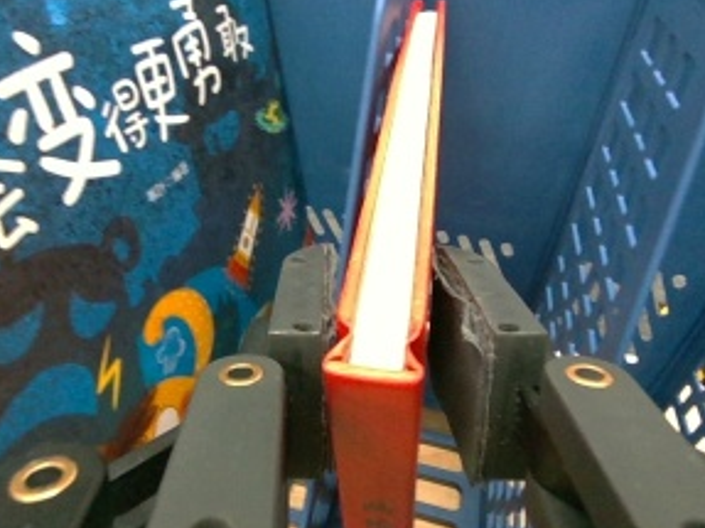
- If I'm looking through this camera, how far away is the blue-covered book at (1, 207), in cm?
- approximately 11.6 cm
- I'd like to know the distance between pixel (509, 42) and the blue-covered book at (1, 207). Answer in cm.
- approximately 18.3 cm
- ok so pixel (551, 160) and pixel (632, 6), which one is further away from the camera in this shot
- pixel (551, 160)
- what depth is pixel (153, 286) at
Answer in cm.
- approximately 16.8 cm
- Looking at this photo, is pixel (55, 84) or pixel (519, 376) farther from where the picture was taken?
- pixel (55, 84)
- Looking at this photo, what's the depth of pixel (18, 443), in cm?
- approximately 12.7 cm
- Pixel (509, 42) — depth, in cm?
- approximately 20.8 cm
